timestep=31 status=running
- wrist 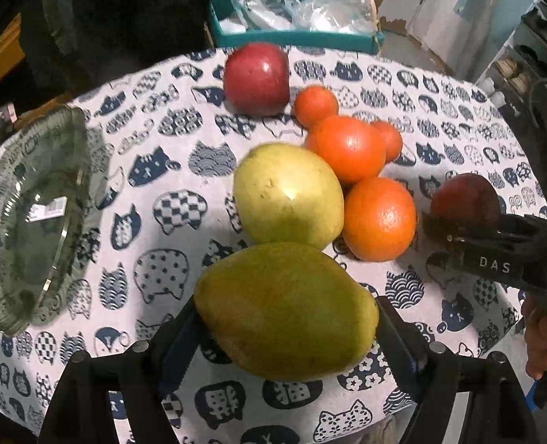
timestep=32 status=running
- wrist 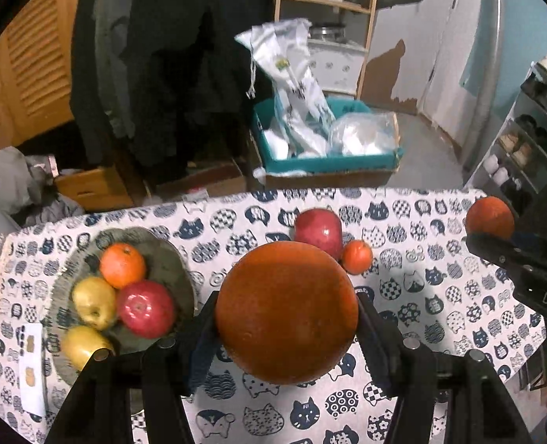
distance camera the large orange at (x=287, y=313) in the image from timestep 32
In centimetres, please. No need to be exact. about 8 centimeters
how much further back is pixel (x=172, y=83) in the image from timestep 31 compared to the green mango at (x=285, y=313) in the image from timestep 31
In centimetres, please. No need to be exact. about 13 centimeters
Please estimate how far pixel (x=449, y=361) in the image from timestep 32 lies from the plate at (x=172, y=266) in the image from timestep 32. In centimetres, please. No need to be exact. about 30 centimeters
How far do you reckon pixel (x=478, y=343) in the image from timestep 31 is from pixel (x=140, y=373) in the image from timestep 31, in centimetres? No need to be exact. about 24 centimeters
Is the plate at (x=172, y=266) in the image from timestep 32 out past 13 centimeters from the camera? yes
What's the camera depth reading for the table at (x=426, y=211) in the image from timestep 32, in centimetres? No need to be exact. about 38 centimeters
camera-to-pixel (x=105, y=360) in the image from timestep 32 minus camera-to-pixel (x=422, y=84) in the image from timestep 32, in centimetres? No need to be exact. about -131 centimeters
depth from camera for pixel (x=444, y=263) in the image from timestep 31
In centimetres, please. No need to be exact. about 18 centimeters
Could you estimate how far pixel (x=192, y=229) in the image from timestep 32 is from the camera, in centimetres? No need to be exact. about 34 centimeters
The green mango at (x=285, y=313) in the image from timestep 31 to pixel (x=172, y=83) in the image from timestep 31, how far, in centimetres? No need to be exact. about 25 centimeters
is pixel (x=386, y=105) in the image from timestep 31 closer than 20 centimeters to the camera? no
